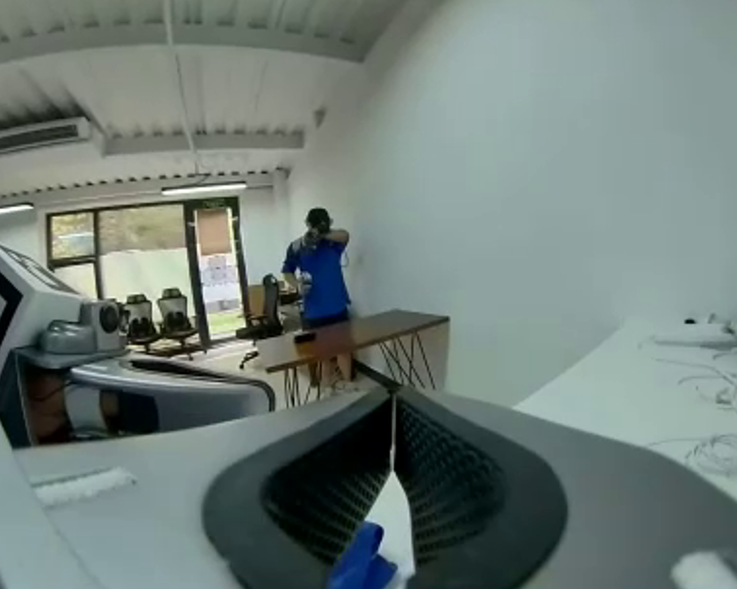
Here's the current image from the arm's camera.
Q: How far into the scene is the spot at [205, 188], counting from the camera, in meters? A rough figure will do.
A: Roughly 3.57 meters.
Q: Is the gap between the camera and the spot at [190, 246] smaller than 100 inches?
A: No.
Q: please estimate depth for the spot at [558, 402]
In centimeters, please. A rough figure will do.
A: Roughly 53 centimeters.
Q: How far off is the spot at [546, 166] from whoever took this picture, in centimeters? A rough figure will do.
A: Roughly 90 centimeters.
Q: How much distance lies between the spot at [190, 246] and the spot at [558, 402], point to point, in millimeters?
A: Roughly 5264 millimeters.
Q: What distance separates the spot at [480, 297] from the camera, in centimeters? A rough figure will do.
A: Roughly 136 centimeters.
